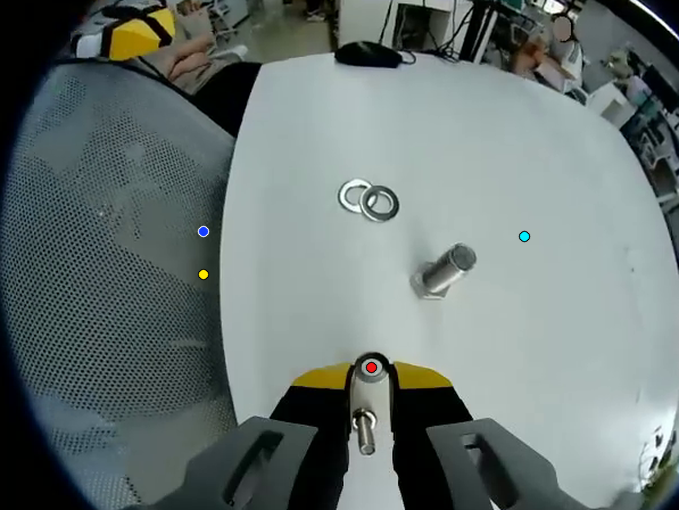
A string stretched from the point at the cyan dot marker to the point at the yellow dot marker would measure 35.0 centimetres.
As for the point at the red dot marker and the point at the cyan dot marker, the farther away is the point at the cyan dot marker.
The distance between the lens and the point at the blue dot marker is 23.5 centimetres.
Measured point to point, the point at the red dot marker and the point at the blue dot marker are 21.8 centimetres apart.
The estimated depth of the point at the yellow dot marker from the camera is 22.5 centimetres.
